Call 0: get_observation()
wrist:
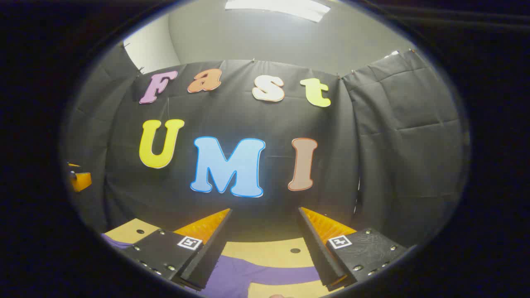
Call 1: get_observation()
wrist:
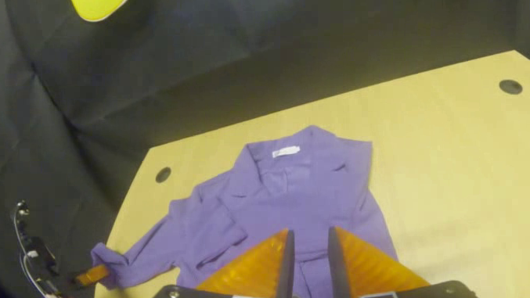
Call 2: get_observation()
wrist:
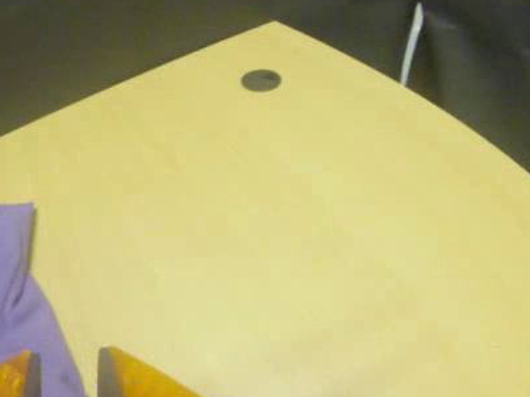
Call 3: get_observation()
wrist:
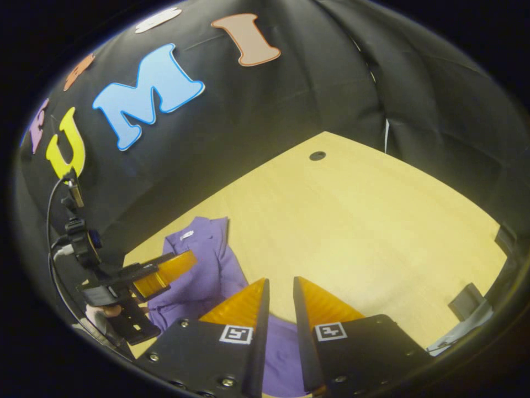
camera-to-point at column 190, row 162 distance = 23 inches
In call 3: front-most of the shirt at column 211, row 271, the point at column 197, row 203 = the shirt at column 211, row 271
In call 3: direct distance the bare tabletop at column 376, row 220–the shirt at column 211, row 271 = 13 inches
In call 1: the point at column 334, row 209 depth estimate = 14 inches
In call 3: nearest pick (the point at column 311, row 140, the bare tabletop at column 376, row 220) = the bare tabletop at column 376, row 220
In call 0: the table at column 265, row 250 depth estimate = 21 inches
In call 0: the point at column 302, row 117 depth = 31 inches
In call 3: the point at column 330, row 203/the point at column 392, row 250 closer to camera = the point at column 392, row 250
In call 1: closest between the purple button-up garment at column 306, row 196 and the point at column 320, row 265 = the point at column 320, row 265
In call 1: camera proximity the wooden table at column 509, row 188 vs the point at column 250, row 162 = the wooden table at column 509, row 188
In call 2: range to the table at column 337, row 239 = 15 inches
